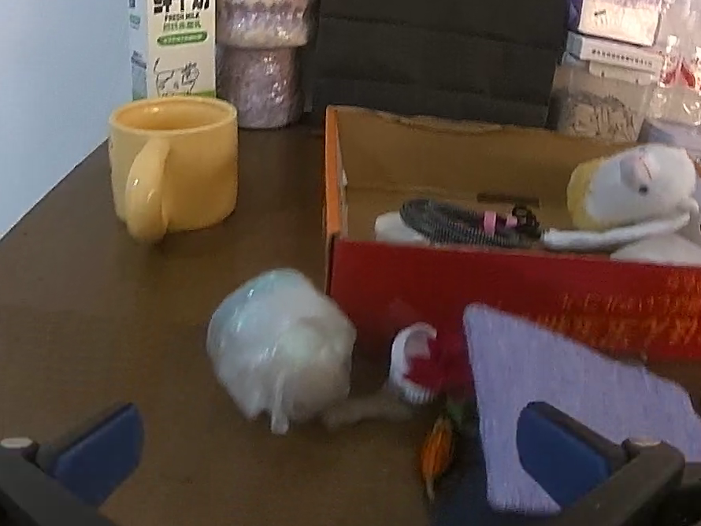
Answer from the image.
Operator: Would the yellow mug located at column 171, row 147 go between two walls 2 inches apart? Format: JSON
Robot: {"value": false}
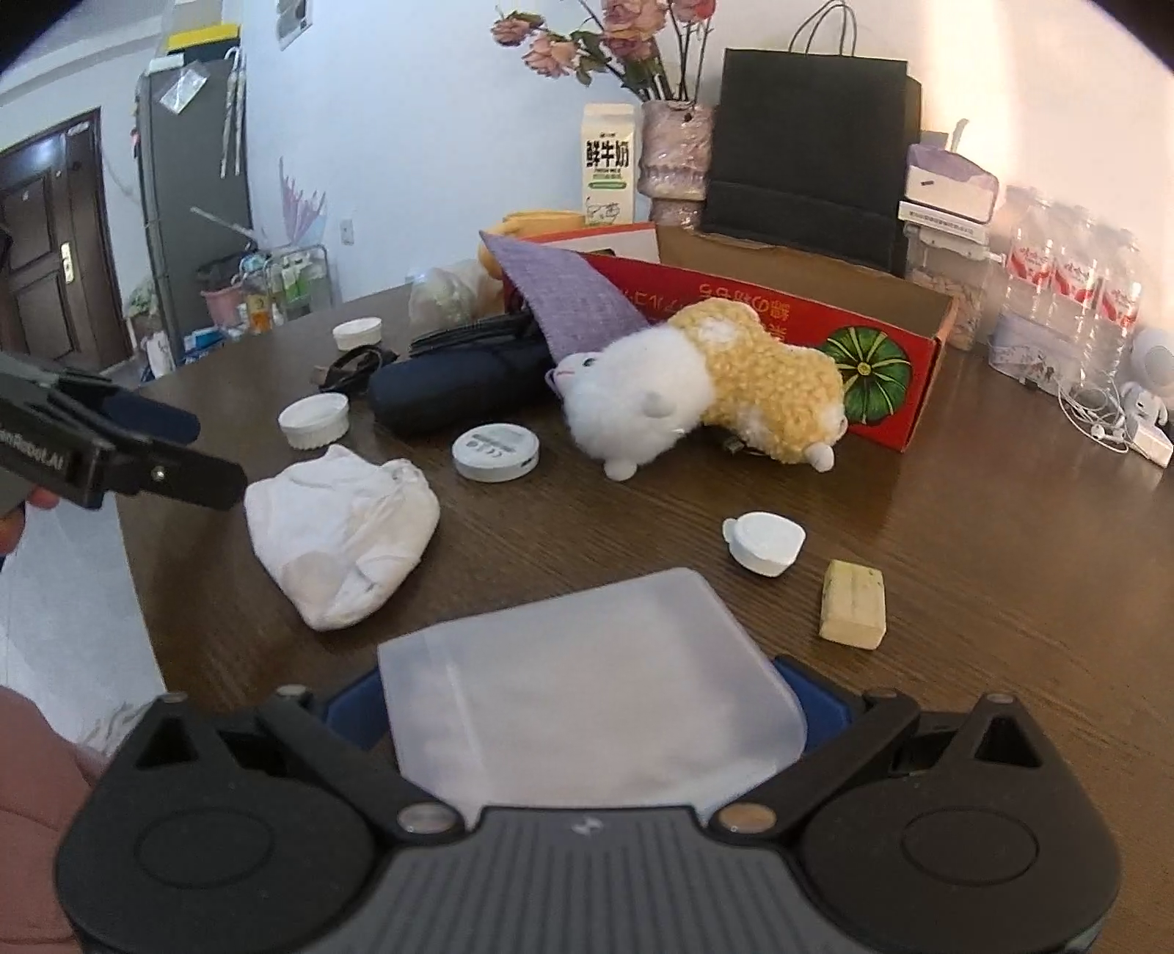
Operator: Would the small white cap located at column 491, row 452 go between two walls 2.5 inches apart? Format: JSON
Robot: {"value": true}
